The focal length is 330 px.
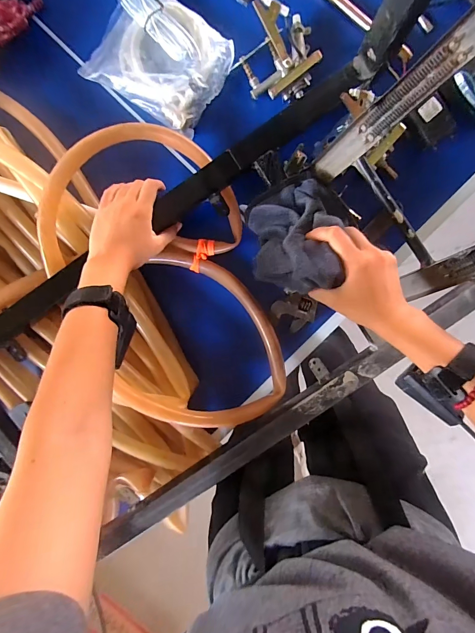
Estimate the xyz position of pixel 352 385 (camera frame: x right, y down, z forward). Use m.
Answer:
(0.154, 0.092, 0.437)

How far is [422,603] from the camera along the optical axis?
20.2cm

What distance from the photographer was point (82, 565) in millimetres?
191

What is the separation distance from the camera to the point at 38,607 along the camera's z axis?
0.16 meters

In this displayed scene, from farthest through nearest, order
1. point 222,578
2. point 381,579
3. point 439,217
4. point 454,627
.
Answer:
point 439,217
point 222,578
point 381,579
point 454,627

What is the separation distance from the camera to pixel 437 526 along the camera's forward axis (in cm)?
35.8

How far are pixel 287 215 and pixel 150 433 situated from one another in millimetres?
368

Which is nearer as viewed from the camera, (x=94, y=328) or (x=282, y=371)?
(x=94, y=328)

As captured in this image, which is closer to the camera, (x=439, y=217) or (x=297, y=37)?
(x=297, y=37)

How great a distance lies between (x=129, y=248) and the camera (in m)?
0.39

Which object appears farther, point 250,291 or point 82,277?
point 250,291

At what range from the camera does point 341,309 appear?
1.165 feet

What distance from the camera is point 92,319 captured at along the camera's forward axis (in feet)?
1.04

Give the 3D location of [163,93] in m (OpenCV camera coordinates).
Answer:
(-0.096, -0.296, 0.443)

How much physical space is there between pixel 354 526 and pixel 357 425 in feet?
0.54

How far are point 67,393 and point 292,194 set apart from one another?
0.32 meters

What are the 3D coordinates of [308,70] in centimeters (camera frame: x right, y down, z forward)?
(9.2, -31.6, 42.1)

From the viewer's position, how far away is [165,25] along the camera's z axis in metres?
0.43

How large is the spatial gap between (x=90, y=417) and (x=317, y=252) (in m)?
0.25

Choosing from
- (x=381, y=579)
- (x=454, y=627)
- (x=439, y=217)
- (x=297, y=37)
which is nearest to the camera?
(x=454, y=627)

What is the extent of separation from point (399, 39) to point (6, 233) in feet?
1.75

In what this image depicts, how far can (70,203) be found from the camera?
444mm

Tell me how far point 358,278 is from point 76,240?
1.235 feet
